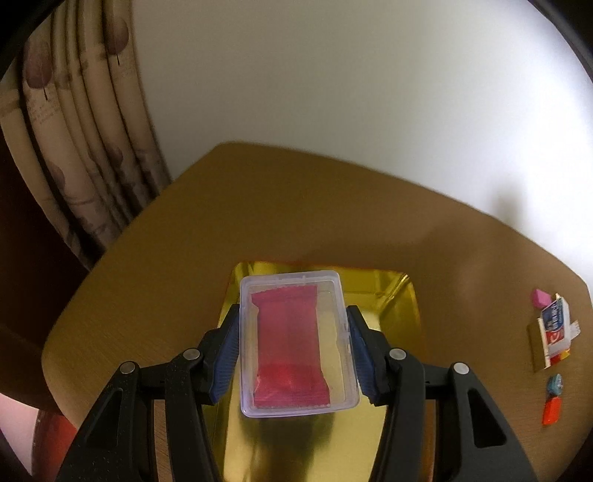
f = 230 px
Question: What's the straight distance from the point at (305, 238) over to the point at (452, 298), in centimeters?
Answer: 23.3 centimeters

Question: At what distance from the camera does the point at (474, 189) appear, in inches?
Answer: 12.9 inches

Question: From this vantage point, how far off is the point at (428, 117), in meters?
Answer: 0.281 meters

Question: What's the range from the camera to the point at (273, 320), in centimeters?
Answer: 10.4 centimeters

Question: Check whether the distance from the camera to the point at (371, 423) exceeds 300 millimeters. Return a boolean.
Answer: false

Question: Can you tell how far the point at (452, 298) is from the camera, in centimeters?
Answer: 26.3 centimeters

